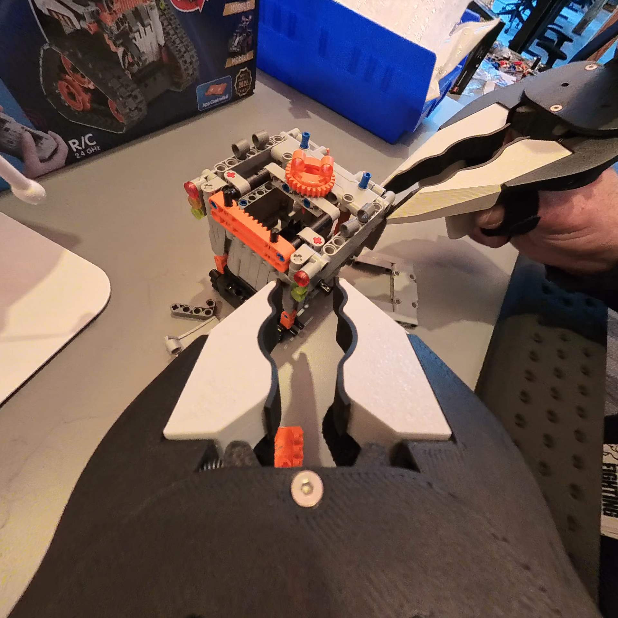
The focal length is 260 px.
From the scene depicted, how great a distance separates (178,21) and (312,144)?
207 millimetres

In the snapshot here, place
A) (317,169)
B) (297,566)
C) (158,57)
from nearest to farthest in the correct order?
(297,566) < (317,169) < (158,57)

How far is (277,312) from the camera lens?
0.127m

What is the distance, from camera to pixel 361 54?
1.004ft

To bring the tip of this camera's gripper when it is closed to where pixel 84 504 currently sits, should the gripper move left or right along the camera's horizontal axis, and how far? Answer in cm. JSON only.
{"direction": "left", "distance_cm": 4.4}

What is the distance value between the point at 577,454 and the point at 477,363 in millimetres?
87

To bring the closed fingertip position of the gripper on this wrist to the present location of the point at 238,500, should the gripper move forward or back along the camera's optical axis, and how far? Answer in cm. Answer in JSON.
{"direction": "back", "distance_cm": 10.4}

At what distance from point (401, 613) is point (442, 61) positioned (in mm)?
454

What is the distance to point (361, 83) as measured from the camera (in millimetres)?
329

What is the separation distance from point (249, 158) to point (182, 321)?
127 mm

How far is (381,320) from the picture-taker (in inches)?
3.96

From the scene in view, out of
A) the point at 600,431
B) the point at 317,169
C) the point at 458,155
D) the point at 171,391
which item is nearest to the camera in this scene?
the point at 171,391

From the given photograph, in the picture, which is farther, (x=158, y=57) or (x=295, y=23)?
(x=295, y=23)

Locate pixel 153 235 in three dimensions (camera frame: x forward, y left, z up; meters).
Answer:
(0.229, 0.138, 0.065)

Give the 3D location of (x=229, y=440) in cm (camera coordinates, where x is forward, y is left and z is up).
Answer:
(6.3, 1.9, -3.2)

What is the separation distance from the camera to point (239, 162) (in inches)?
6.05

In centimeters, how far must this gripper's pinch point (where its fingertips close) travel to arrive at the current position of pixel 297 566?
12.4

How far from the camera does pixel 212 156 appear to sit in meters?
0.288

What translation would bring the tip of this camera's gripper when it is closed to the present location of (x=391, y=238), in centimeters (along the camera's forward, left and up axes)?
(13.4, -9.1, 6.2)

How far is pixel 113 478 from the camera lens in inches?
2.14

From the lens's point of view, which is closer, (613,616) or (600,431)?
(613,616)

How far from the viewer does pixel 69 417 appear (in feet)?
0.529

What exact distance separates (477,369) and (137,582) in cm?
26.4

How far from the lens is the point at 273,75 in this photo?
38.4cm

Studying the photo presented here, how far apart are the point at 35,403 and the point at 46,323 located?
54mm

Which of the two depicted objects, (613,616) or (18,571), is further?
(613,616)

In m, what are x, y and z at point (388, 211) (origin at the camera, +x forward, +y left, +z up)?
(0.174, -0.053, 0.065)
